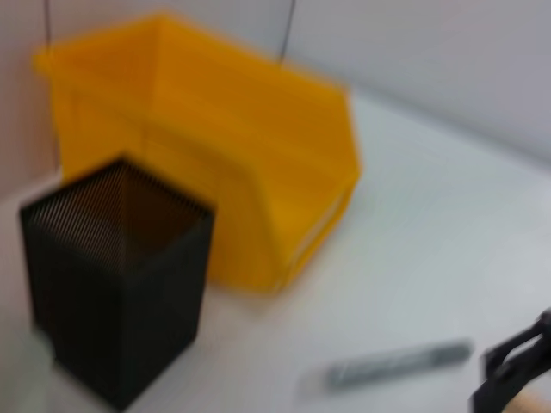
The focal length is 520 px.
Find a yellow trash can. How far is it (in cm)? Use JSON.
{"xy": [242, 129], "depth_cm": 48.7}
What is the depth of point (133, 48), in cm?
46.2
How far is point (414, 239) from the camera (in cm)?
52.1
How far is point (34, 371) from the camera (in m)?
0.270
